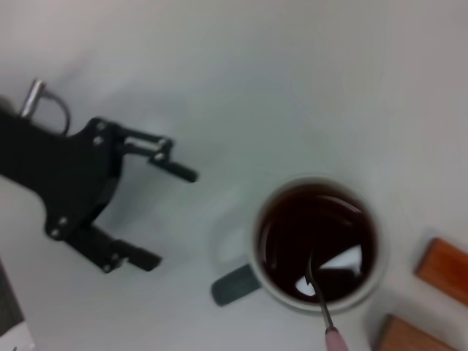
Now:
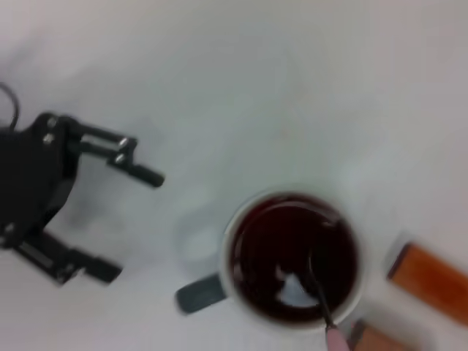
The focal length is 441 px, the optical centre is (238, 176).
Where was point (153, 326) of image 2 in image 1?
[190, 317]
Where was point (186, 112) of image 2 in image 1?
[220, 119]
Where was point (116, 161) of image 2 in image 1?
[155, 158]
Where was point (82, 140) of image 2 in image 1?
[126, 142]
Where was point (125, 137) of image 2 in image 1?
[163, 138]
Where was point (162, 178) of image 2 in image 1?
[196, 175]
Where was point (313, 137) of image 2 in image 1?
[339, 139]
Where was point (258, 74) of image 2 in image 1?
[286, 82]
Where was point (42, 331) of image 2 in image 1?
[88, 321]
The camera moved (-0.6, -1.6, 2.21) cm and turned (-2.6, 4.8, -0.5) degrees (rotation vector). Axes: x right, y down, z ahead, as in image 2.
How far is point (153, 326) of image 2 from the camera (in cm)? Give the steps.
Same point in image 1: (190, 317)
Lens distortion: small
Corrected for the turn = (190, 317) rotated by (2.6, -4.8, 0.5) degrees = (152, 296)
Shift in y = 296 - 326 = -30 px
Pixels from centre = 296 - 176 = 120 px
Depth = (focal length * move down - pixels from centre * move ahead) / shift = (441 * (-1.6) - 120 * 2.21) / (-30) = (-705.6 - 265.2) / (-30) = -970.8 / (-30) = 32.4 cm
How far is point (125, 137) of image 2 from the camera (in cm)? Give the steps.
Same point in image 1: (163, 138)
Lens distortion: small
Corrected for the turn = (163, 138) rotated by (2.6, -4.8, 0.5) degrees = (124, 116)
Shift in y = 116 - 137 = -21 px
Pixels from centre = 116 - 176 = -60 px
Depth = (focal length * move down - pixels from centre * move ahead) / shift = (441 * (-1.6) - (-60) * 2.21) / (-21) = (-705.6 - (-132.6)) / (-21) = -573 / (-21) = 27.3 cm
